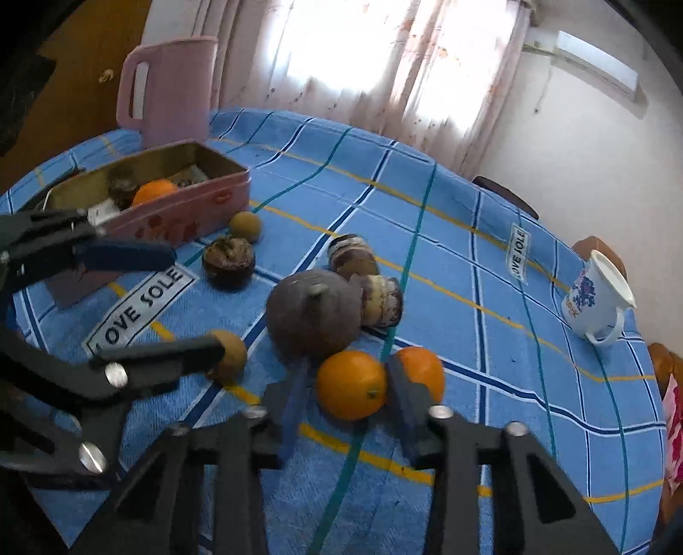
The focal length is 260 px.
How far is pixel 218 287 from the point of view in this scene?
162 millimetres

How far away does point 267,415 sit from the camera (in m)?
0.075

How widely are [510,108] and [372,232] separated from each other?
2.542 metres

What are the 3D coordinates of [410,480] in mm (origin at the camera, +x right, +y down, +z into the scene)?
(34, 94, 105)

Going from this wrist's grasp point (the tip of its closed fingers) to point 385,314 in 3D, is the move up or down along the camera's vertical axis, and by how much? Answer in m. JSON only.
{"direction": "up", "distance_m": 0.024}

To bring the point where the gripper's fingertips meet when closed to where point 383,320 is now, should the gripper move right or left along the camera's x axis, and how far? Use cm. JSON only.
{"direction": "right", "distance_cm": 2.3}

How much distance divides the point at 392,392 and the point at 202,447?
7.0 centimetres

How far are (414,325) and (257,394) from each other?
0.117 meters

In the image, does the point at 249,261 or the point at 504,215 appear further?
the point at 504,215

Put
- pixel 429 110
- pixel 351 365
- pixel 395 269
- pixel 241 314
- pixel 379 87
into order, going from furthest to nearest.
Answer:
pixel 429 110 → pixel 379 87 → pixel 395 269 → pixel 241 314 → pixel 351 365

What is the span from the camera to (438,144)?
1650 millimetres

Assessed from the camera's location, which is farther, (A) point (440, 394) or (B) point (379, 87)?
(B) point (379, 87)

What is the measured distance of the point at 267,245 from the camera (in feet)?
0.672

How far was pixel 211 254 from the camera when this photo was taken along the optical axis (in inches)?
6.19

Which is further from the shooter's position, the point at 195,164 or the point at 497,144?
the point at 497,144

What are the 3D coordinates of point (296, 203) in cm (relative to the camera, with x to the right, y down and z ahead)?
(-5.1, -9.6, 26.3)

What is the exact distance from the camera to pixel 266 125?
1.246 ft

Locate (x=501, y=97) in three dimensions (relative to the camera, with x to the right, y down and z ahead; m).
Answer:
(1.334, -1.663, 1.439)

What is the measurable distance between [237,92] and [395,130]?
929 millimetres

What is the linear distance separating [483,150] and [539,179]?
57.2 centimetres

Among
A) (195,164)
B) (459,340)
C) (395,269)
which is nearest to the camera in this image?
(459,340)

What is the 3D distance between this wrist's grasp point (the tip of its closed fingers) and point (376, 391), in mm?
28

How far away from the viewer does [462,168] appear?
1.918m

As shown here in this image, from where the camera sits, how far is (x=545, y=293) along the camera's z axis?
0.288 meters

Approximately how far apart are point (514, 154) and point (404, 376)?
256.4 centimetres

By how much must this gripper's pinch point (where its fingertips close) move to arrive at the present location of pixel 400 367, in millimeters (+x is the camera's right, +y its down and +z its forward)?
(23, -6, -24)

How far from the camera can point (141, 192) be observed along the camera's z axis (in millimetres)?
164
